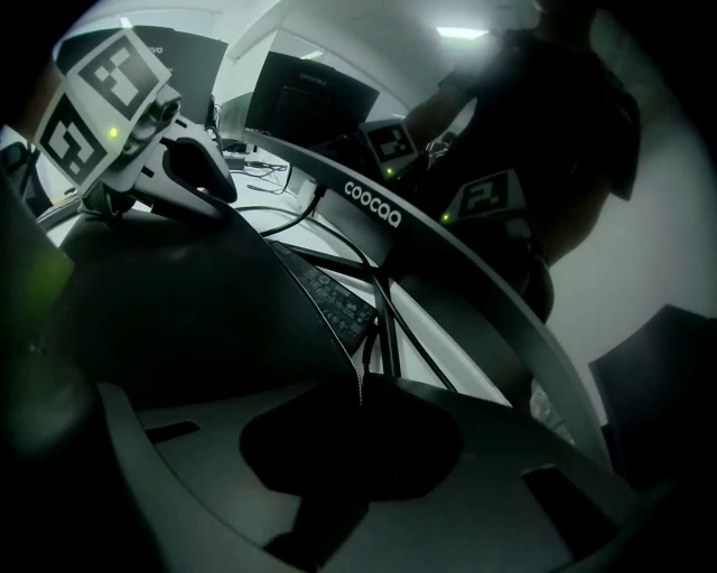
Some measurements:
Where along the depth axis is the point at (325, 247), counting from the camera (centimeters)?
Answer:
approximately 23.9 centimeters
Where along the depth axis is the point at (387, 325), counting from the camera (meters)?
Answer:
approximately 0.145 meters
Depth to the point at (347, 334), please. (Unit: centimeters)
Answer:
approximately 12.3 centimeters
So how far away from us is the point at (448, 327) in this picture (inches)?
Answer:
approximately 7.1 inches
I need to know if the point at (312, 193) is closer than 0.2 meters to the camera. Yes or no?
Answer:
no
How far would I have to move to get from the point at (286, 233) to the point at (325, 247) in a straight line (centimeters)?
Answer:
approximately 6.2 centimeters
